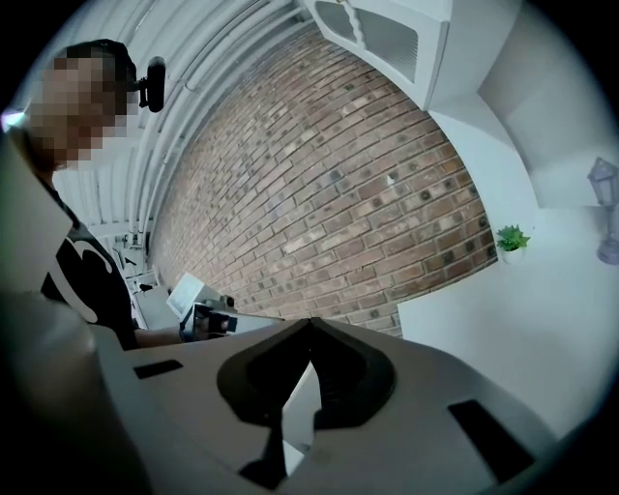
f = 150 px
Which one is more distant from the lens: the point at (353, 264) or the point at (228, 218)?
point at (228, 218)
Please report the distance between the lens and the point at (228, 242). Give it in centimetres. Round it.
88
Estimate depth: the point at (185, 259). Give it in centimetres. Round it.
126
Is the point at (380, 260) further back in the scene than the point at (299, 305)?
No
Report the depth value at the point at (415, 225). Give it in centimetres. Round it.
46
The point at (353, 264) is how far from the point at (228, 242)? Give it in centimetres. Round it.
77
